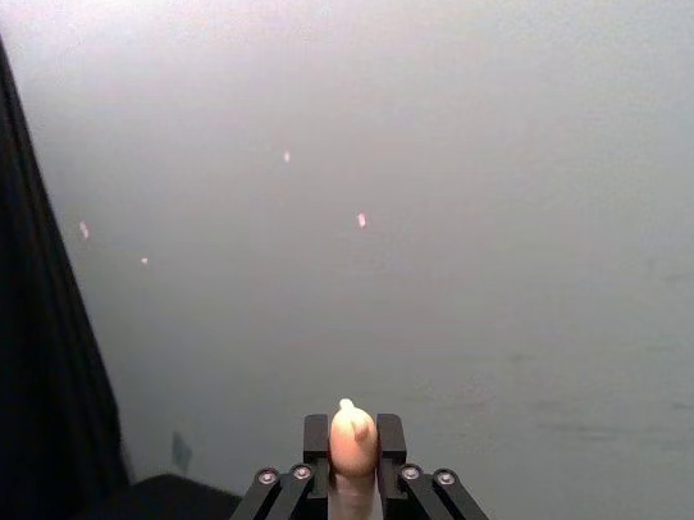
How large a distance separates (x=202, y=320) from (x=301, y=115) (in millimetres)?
335

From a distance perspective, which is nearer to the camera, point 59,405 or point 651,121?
point 651,121

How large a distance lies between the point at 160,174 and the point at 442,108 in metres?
0.434

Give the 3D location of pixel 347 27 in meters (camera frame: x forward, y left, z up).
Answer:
(0.460, 0.000, 0.211)

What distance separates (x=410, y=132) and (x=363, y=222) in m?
0.098

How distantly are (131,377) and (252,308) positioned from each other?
0.397 meters

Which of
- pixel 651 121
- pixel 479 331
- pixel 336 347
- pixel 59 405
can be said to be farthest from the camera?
pixel 59 405

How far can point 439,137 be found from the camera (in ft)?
1.397

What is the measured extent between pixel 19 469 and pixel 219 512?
17.86 inches

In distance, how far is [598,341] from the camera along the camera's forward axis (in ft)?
1.244

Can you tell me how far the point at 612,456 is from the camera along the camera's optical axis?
15.33 inches

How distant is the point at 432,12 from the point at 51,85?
2.381ft

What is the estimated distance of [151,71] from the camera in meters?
0.657

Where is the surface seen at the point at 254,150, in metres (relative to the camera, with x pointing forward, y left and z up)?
(0.568, 0.105, 0.123)

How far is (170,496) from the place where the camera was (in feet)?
2.519

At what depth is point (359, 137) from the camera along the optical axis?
0.476 m

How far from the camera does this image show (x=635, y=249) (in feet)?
1.153

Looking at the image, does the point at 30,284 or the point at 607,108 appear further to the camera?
the point at 30,284

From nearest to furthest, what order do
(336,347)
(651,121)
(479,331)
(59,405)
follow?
(651,121), (479,331), (336,347), (59,405)

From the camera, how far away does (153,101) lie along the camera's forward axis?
669 millimetres

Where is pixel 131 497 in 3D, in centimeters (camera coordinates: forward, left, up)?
(79.5, 35.1, -38.7)

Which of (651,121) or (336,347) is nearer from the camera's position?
(651,121)

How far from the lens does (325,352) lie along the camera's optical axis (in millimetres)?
560
